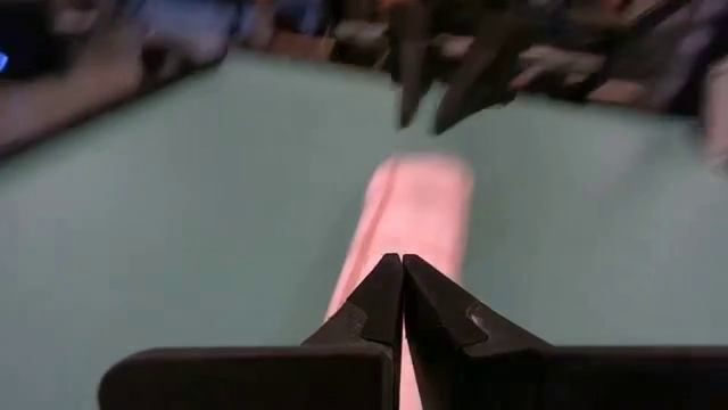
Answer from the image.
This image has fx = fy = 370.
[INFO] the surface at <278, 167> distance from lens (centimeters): 34
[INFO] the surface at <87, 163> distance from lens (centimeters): 33
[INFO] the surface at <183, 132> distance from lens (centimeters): 38
